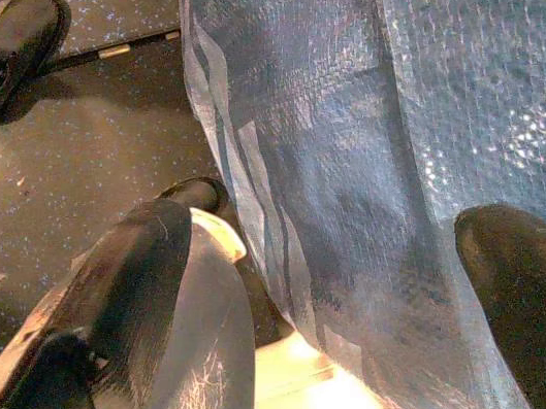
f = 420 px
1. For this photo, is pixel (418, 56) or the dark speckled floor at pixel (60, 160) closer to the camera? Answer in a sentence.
Pixel (418, 56) is in front.
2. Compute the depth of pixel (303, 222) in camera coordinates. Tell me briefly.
Estimated at 0.221 meters.
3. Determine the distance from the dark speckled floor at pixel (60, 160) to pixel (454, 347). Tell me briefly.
Close to 0.585 meters.
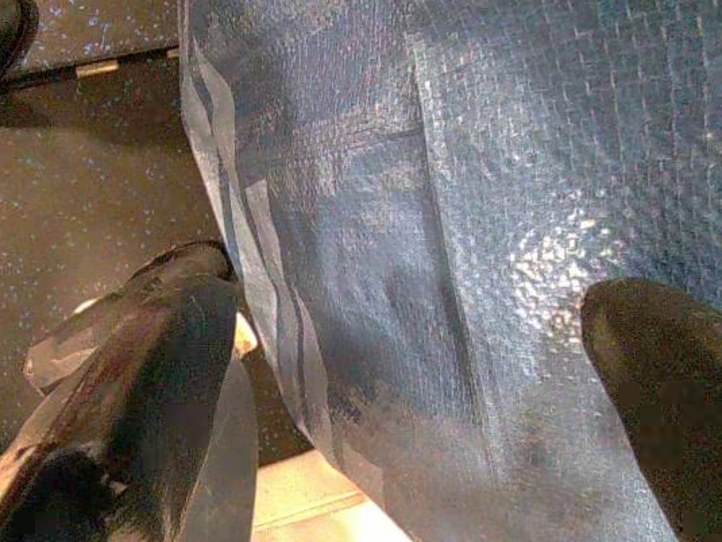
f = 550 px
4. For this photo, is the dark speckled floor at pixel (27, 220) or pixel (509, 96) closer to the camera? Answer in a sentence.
Pixel (509, 96) is in front.
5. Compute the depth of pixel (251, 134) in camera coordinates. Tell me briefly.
Estimated at 0.242 meters.
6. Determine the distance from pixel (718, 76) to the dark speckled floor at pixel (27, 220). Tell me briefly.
Close to 0.633 meters.
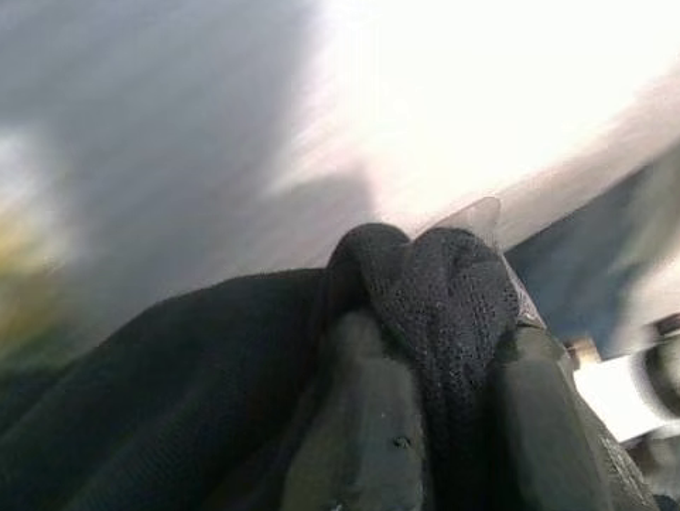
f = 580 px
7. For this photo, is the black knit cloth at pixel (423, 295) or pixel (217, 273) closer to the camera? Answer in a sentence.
The black knit cloth at pixel (423, 295) is in front.
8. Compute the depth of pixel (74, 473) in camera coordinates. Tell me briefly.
Estimated at 0.098 meters.
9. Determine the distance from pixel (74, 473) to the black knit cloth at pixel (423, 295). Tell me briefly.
Close to 0.067 meters.
